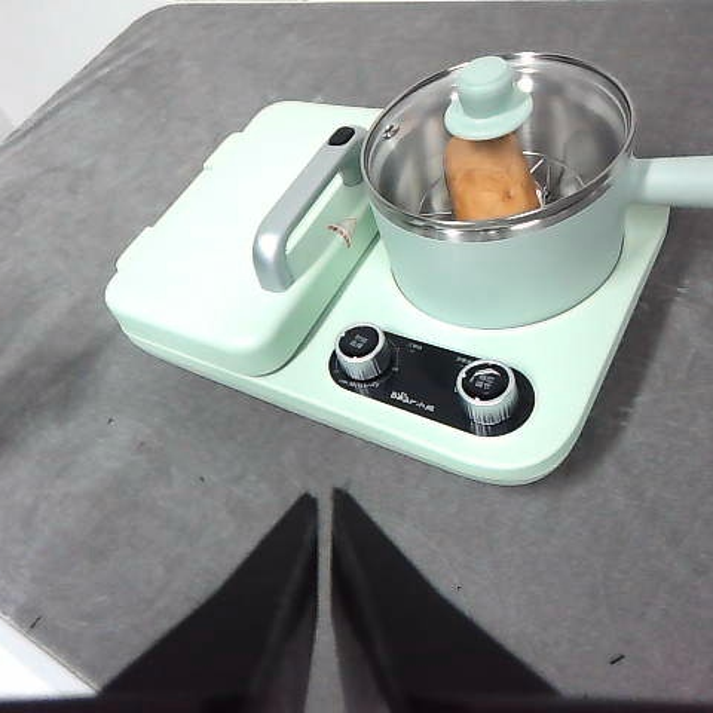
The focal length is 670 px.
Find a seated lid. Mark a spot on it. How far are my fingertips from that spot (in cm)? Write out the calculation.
Where the fingertips would meet: at (326, 515), depth ≈ 12.3 cm
Seated lid: at (496, 128), depth ≈ 37.4 cm
Ahead = object depth - fingertip depth = 37.4 - 12.3 = 25.1 cm
Right of the fingertips ≈ 9.7 cm
Down from the fingertips ≈ -15.6 cm
Total distance = √(ahead² + right² + down²) = √(25.1² + 9.7² + (-15.6)²) = 31.1 cm
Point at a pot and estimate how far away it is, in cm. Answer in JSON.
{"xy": [511, 253], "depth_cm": 36.9}
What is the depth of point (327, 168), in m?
0.461
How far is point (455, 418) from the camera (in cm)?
39.2
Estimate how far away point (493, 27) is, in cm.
73.4
